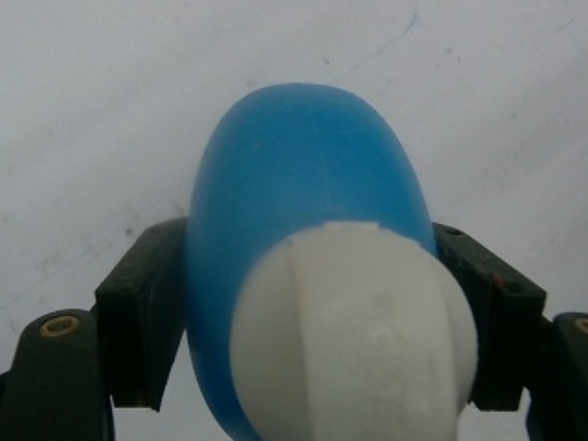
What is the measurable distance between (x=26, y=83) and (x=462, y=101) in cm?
26.1

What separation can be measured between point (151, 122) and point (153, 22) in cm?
5.8

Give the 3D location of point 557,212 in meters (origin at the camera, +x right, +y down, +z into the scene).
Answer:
(0.165, -0.005, 0.264)

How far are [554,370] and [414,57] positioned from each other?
224 millimetres

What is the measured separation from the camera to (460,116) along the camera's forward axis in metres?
0.255

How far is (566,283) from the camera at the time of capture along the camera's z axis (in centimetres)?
26.7

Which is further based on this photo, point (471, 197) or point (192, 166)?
point (471, 197)

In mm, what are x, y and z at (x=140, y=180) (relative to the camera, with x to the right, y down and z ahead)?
(-91, -23, 228)

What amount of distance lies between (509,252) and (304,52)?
0.178m

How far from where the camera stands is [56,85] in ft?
0.724

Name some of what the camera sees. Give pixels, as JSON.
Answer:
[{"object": "white cap", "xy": [353, 331]}, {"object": "blue bottle", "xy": [304, 212]}]

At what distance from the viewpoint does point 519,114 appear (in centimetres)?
26.0

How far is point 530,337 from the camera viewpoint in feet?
0.242

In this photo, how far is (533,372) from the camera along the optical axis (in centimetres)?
7.2

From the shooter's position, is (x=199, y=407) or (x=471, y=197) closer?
(x=199, y=407)

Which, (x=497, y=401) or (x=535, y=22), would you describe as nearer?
(x=497, y=401)

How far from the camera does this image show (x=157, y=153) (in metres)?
0.229

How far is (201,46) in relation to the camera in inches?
9.12
